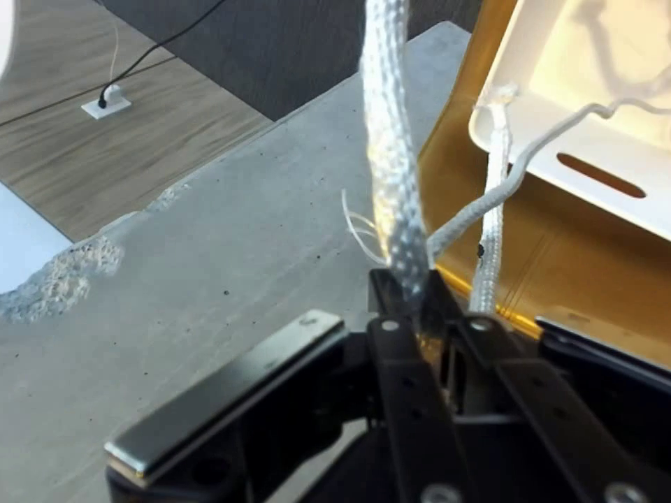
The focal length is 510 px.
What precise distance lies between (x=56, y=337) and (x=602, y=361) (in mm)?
583

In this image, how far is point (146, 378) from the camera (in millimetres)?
560

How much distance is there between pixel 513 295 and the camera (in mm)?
560

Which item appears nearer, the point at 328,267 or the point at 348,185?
the point at 328,267

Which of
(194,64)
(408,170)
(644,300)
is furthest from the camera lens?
(194,64)

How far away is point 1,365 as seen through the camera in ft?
1.726

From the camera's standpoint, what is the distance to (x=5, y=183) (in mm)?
1449

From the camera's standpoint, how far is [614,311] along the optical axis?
0.543 m

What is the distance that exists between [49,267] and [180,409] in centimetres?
60.5

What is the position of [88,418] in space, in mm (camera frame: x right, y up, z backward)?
(-252, -171, -516)

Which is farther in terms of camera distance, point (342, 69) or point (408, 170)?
point (342, 69)

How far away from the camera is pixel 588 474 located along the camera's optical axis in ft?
0.243

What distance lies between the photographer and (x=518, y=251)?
0.595 m

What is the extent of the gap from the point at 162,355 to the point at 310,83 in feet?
4.593

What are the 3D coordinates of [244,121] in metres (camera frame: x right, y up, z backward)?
(-0.344, 0.495, -1.935)

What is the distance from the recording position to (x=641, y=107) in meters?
0.612

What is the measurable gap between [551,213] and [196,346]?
453mm

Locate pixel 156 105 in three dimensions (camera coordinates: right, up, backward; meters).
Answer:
(-0.651, 0.529, -1.841)

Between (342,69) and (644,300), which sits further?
(342,69)

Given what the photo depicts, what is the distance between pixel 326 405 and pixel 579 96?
64.7 centimetres

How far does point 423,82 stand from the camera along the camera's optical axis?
1094mm

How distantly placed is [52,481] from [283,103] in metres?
1.620

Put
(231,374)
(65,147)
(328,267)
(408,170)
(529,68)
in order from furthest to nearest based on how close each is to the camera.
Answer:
1. (65,147)
2. (328,267)
3. (529,68)
4. (408,170)
5. (231,374)
